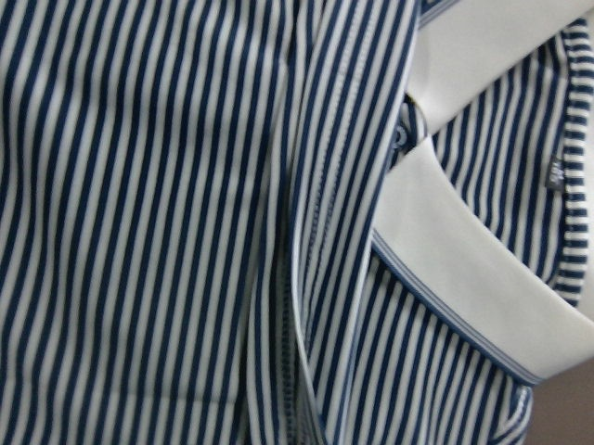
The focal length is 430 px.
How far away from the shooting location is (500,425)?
7.42 inches

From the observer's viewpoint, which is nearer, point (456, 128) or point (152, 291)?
point (152, 291)

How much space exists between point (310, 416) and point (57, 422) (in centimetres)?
9.8

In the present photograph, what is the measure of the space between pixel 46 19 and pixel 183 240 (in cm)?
9.8

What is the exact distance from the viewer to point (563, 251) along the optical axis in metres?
0.193

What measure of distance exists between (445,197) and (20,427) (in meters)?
0.193

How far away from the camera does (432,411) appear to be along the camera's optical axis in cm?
18.8

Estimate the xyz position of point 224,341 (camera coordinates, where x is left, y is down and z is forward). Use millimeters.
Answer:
(30, 49, 174)

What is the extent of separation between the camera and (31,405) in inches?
6.44

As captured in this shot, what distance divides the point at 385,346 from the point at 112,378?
0.112 meters

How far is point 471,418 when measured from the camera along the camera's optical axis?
190mm

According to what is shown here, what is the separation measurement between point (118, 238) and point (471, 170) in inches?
6.06

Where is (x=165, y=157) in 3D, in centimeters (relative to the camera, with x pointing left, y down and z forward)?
(5.2, -2.5, 17.0)

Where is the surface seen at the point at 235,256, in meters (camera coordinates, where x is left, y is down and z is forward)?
(0.026, 0.014, 0.175)

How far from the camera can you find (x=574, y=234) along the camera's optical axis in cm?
19.2

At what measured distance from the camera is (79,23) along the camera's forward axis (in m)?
0.164

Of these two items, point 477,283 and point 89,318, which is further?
point 477,283

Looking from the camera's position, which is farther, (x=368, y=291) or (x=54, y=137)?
(x=368, y=291)

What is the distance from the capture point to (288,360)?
0.176 metres

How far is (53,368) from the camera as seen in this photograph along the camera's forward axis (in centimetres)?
16.4

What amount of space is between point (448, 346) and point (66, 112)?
0.185 metres
